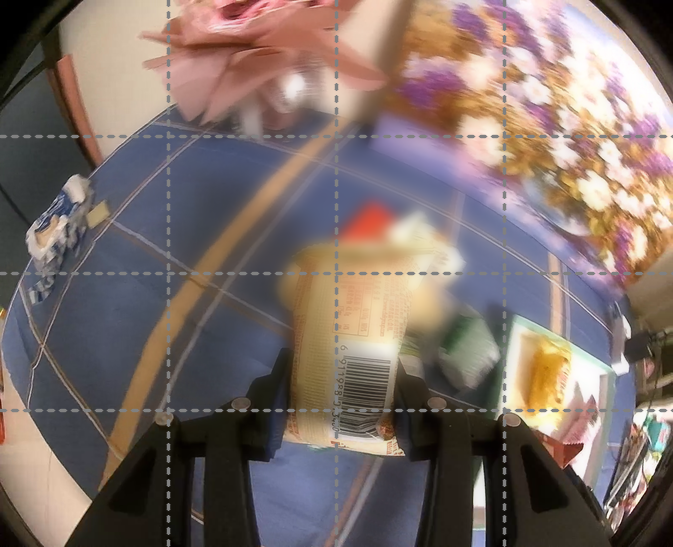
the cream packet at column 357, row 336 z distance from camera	0.088 m
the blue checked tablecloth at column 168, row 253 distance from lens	0.248 m
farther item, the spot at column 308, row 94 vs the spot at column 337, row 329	the spot at column 308, row 94
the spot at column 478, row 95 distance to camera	0.227 m
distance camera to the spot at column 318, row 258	0.108 m
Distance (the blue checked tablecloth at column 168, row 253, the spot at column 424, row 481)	0.358 m
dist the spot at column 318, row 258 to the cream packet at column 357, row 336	0.038 m
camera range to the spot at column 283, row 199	0.296 m
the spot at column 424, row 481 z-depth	0.180 m
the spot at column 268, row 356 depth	0.218 m
